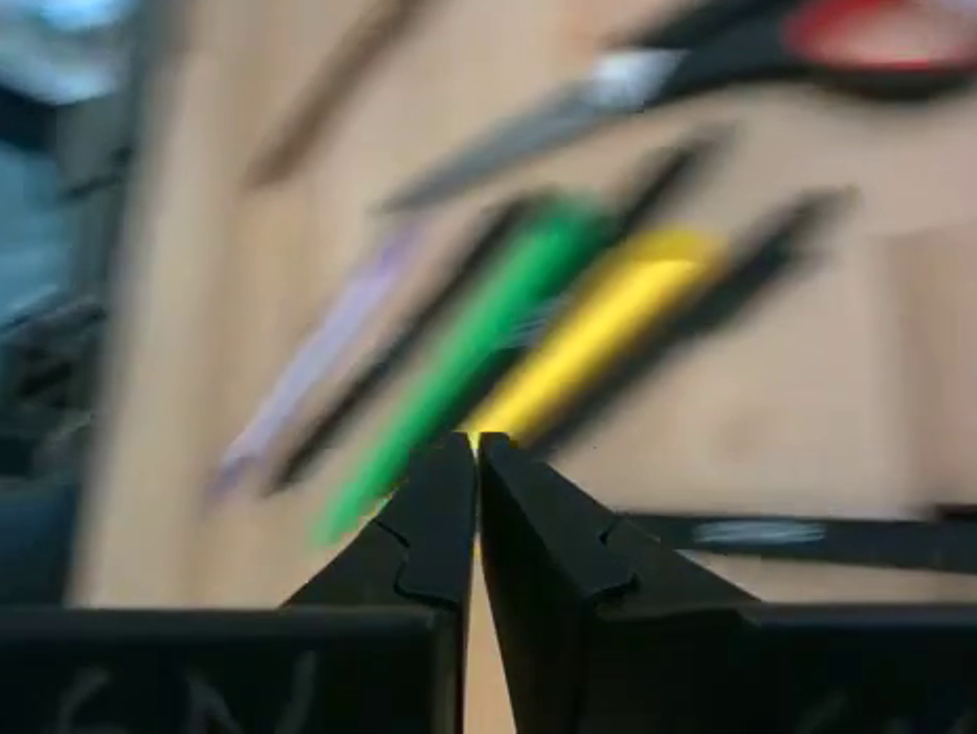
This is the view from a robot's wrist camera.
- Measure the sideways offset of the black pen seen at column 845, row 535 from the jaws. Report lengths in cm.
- Best guess: 8.1 cm to the right.
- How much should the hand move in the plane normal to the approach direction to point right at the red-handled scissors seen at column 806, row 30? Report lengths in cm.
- The gripper should go 9.0 cm to the right and 7.3 cm up.
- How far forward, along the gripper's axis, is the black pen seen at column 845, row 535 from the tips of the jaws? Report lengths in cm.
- Close to 2.9 cm.
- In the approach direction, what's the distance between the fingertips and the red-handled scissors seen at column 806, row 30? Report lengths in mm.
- Around 102 mm forward.
